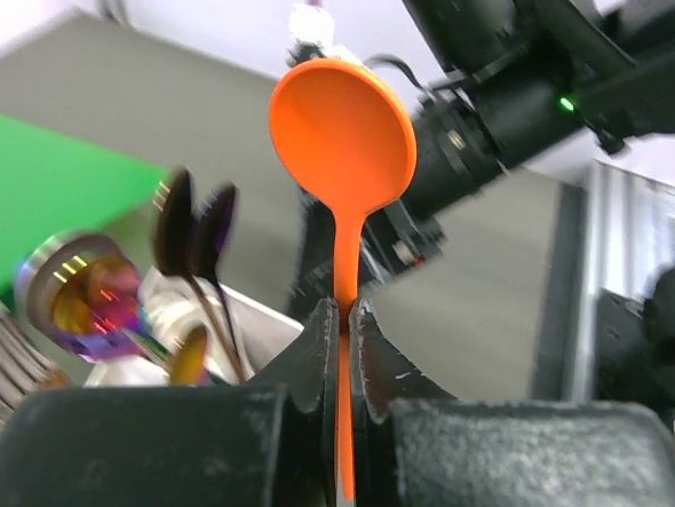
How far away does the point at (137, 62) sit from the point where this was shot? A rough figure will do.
approximately 58 cm

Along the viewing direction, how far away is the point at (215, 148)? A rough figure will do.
approximately 50 cm

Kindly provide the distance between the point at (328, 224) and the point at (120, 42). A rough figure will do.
approximately 53 cm

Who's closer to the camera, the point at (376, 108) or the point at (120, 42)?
the point at (376, 108)

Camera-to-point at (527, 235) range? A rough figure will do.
approximately 49 cm

